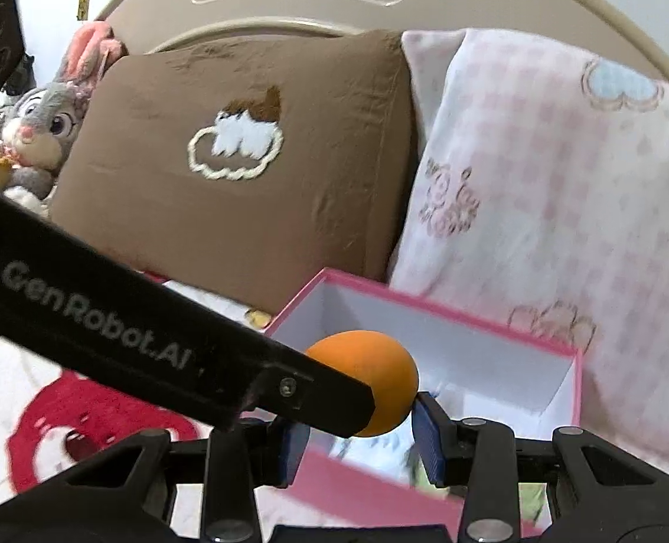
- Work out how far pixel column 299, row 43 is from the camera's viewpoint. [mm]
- 493 mm
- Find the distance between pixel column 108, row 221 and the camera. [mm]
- 607 mm
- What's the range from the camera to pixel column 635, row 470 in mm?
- 64 mm
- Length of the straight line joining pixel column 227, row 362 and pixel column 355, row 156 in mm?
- 401 mm
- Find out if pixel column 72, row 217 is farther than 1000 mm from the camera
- no
